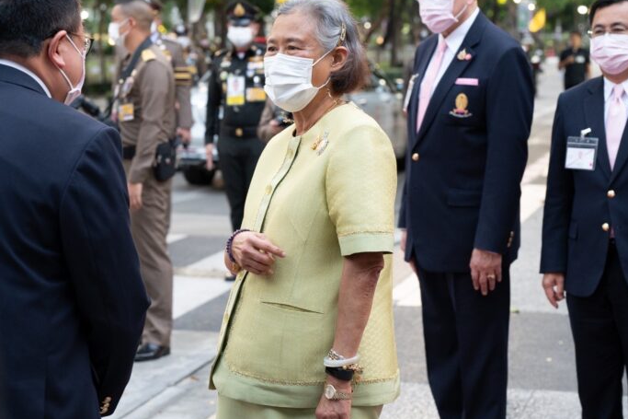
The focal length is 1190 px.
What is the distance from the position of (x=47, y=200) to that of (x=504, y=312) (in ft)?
8.26

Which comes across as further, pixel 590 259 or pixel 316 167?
pixel 590 259

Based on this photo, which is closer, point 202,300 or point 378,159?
point 378,159

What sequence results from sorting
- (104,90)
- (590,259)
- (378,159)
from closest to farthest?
(378,159)
(590,259)
(104,90)

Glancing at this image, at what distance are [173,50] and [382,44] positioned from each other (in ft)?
111

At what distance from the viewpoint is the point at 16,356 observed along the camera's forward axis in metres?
2.78

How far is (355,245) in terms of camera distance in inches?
129

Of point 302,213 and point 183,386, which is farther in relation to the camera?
point 183,386

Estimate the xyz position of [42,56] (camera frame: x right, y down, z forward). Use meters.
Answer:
(-0.68, -0.38, 2.97)

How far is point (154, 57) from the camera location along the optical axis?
7.01 meters

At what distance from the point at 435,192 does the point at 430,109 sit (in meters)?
0.33

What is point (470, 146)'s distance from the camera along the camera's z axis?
471 cm

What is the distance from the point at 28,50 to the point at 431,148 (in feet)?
7.17

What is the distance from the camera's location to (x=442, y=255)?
4.77 m

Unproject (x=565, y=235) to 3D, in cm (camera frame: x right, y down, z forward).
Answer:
(98, 10, 461)

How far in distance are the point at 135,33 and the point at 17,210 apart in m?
4.57

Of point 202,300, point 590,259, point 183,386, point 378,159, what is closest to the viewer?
point 378,159

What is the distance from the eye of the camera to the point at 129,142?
723cm

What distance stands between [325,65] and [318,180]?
15.3 inches

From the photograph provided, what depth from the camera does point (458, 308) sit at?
4.80m

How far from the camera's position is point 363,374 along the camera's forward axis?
137 inches

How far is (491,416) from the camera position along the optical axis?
4.81 meters

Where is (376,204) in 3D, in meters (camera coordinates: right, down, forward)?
(0.17, -0.01, 3.31)
